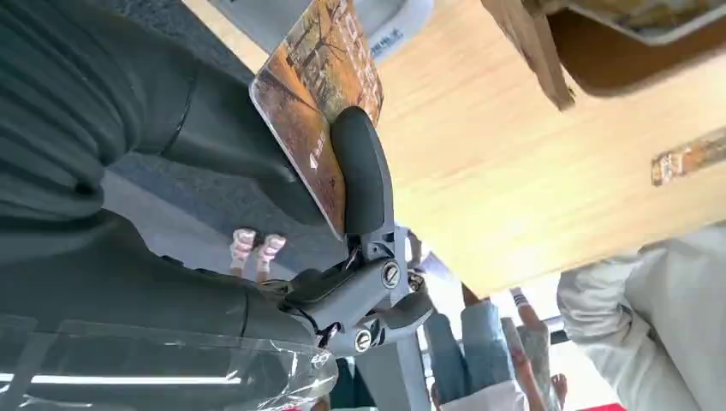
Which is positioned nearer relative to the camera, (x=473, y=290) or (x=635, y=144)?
(x=635, y=144)

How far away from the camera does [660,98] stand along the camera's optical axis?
28.8 cm

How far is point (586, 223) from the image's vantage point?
1.421 feet

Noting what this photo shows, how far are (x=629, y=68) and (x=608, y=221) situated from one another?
403 millimetres

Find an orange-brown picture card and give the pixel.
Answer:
(315, 95)

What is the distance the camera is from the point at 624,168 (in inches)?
14.04

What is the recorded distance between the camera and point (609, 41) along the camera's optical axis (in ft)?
0.361

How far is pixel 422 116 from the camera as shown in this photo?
0.277m

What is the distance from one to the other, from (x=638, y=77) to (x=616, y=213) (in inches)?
15.52

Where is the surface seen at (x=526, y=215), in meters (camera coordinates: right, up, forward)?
(0.179, -0.008, 0.404)

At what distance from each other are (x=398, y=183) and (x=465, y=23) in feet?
0.486

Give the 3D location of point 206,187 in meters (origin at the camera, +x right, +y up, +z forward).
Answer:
(-0.576, 0.075, 1.357)

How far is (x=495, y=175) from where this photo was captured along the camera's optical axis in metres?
0.344

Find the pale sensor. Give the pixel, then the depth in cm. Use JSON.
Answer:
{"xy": [389, 30], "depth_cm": 19.4}

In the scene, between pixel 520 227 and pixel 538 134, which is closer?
pixel 538 134

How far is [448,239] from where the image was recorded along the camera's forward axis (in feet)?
1.394

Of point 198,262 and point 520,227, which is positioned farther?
point 198,262

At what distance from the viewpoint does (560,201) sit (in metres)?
0.389

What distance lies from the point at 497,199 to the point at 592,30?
0.270m
